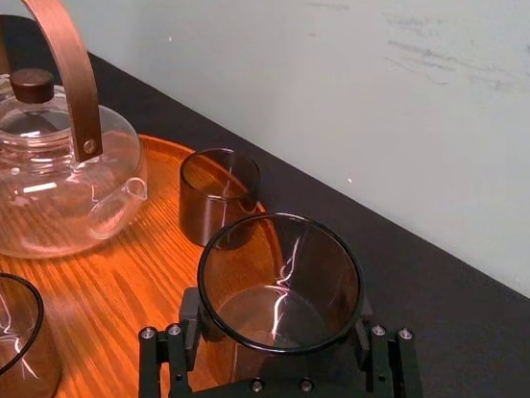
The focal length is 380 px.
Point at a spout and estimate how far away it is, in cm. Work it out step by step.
Pixel: (116, 210)
Edges: (107, 197), (130, 220)
Size in pixels = √((130 − 107)² + (220 − 197)²) = 33 px
Real size ≈ 2.4 cm
Distance from the camera = focal length × real size / size in pixels = 380 × 2.4 / 33 = 27.6 cm
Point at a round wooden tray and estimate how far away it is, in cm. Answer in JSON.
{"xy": [116, 288], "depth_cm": 27.5}
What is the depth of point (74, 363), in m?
0.229
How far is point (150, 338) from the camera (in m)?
0.149
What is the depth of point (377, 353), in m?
0.146
